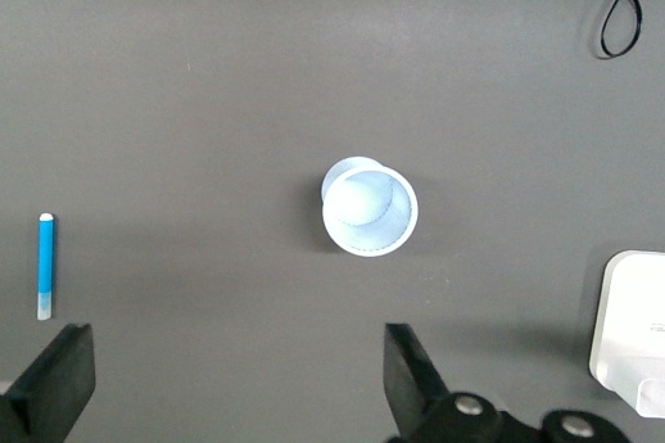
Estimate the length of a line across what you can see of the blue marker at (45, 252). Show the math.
True size ≈ 13.6 cm
Endpoints: (44, 319), (47, 213)
Size in the image = √((47 − 44)² + (319 − 213)²) = 106 px
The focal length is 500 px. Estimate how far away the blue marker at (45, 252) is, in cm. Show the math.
Depth = focal length × true size ÷ size in the image = 500 × 13.6 ÷ 106 = 64.2 cm
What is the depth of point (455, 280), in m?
0.58
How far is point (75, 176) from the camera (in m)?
0.59
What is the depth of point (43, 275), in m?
0.60
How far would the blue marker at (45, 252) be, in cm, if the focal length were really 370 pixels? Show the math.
Depth = focal length × true size ÷ size in the image = 370 × 13.6 ÷ 106 = 47.5 cm
